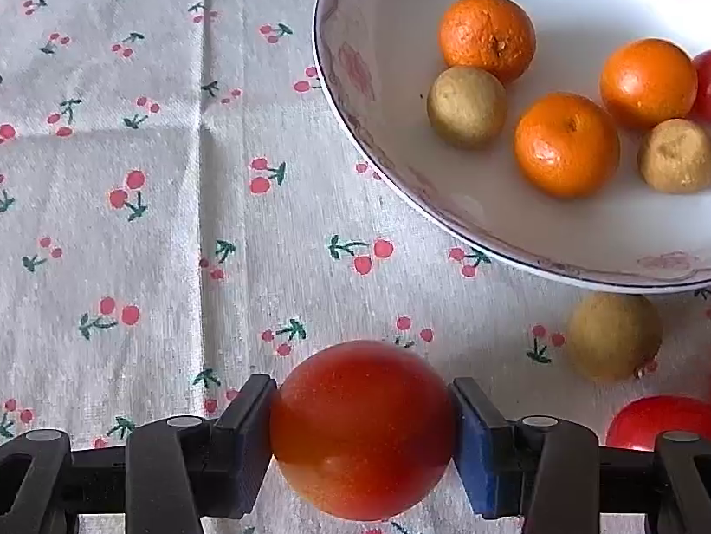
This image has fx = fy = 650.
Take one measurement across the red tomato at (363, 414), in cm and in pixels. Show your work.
Physical size ≈ 3.8 cm
Edge pixels: (363, 341), (363, 520)
Apparent size = 520 - 341 = 179 px
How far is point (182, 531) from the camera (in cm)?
7.1
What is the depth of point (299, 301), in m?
0.190
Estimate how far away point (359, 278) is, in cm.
19.5
